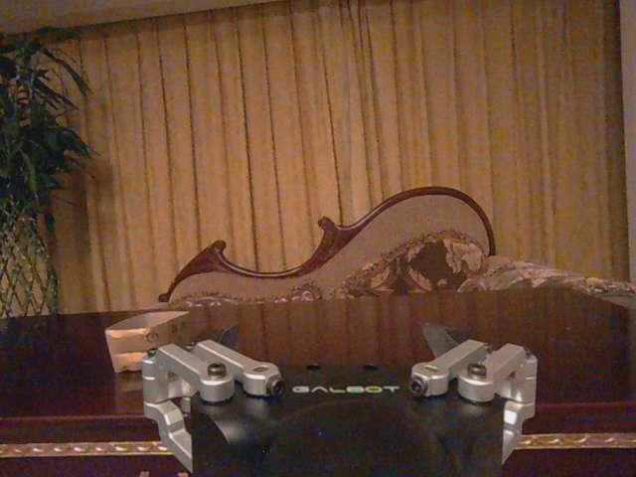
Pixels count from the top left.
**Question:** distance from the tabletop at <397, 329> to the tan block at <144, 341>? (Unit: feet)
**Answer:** Straight line: 1.1 ft.

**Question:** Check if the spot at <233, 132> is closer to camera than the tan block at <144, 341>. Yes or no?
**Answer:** No.

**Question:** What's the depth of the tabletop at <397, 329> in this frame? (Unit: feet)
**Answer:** 1.8 ft.

